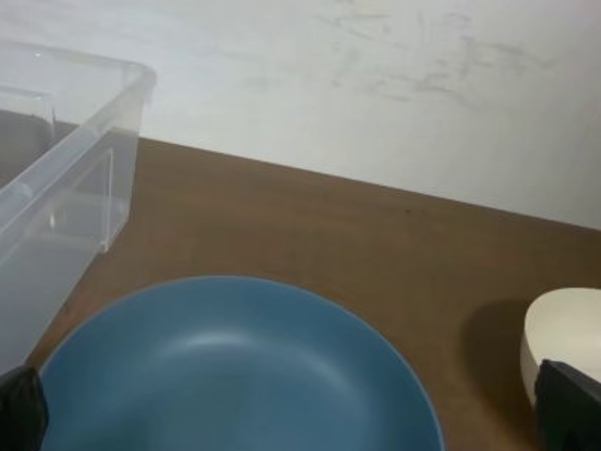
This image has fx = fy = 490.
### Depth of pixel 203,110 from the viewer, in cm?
about 59.5 centimetres

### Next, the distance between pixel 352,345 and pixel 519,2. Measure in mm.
about 411 millimetres

